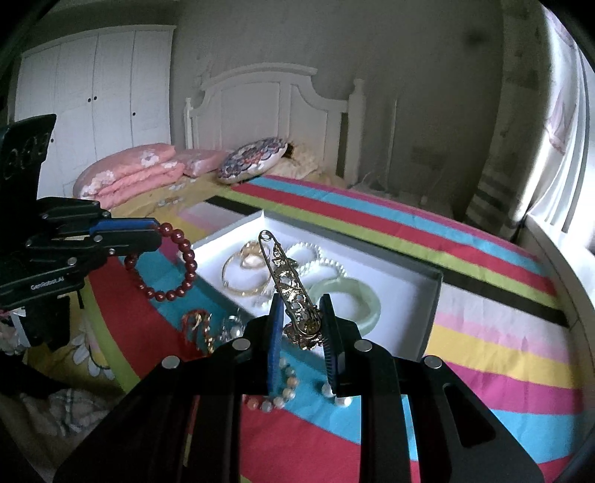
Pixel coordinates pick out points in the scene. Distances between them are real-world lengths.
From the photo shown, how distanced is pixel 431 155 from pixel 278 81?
0.954 m

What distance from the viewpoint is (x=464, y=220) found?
748 millimetres

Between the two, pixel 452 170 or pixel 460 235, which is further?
pixel 452 170

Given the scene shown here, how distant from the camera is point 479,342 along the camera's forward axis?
184 mm

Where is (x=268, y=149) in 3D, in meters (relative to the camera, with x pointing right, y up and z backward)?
(-0.143, 0.445, -0.987)

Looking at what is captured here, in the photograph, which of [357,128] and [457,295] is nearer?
[457,295]

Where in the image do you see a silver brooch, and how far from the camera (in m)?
[230,327], 0.207 m

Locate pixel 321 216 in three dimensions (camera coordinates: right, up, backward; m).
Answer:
(0.042, 0.058, -0.440)

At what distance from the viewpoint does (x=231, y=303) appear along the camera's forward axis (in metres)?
0.211

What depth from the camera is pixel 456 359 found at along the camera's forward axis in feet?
0.567

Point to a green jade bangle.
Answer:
(357,297)

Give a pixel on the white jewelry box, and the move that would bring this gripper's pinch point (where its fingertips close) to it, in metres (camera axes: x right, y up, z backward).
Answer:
[409,297], offset (0.132, -0.025, -0.122)

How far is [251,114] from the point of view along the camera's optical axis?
1.306 m

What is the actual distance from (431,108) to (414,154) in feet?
0.855

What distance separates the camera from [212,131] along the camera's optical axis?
5.073 ft

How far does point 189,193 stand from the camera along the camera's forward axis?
3.259 ft

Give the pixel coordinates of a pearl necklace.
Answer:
(319, 260)

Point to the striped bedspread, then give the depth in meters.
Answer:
[483, 334], 0.194 meters

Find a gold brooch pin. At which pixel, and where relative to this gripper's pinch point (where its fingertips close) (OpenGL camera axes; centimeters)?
[291, 293], offset (-0.5, 1.1, 0.7)

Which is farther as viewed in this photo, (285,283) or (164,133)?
(164,133)

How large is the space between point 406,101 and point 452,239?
845 mm

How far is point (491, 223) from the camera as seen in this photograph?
0.606 metres

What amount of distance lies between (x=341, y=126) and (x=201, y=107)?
120.7cm
